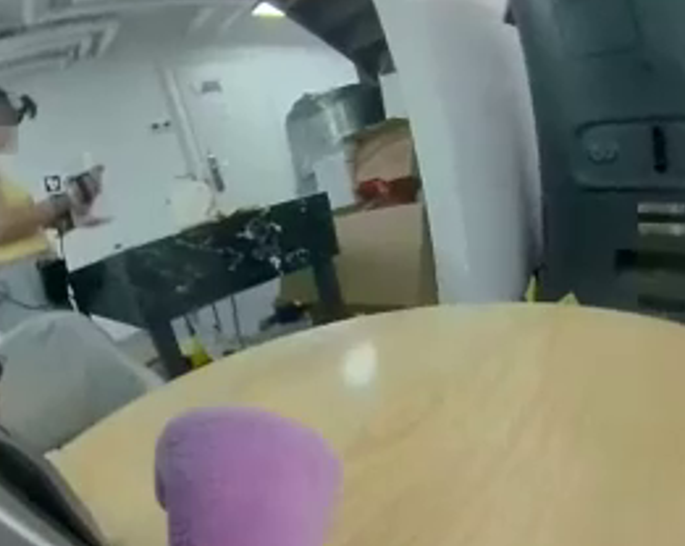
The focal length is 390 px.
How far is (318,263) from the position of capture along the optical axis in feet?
3.002

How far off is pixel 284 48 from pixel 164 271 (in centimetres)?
352.0

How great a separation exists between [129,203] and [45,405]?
245.2 centimetres

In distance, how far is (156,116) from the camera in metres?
2.829

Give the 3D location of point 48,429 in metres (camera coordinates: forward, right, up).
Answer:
(0.517, -0.497, -0.241)

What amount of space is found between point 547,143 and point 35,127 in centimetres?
287.6

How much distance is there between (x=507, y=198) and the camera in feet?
3.636

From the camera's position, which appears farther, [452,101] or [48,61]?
[48,61]

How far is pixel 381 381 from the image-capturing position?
283 mm

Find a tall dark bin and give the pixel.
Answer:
(665, 64)

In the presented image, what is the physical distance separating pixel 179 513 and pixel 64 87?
129.11 inches

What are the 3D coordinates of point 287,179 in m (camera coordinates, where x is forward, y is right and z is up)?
(3.471, -0.436, 0.787)

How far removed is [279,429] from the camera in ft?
0.322

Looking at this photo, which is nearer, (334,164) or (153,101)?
(334,164)

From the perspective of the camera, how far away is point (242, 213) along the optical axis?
0.774 meters

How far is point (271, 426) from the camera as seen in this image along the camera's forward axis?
9.8 cm

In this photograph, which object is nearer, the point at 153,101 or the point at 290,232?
the point at 290,232

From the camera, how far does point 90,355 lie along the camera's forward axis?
0.604 metres
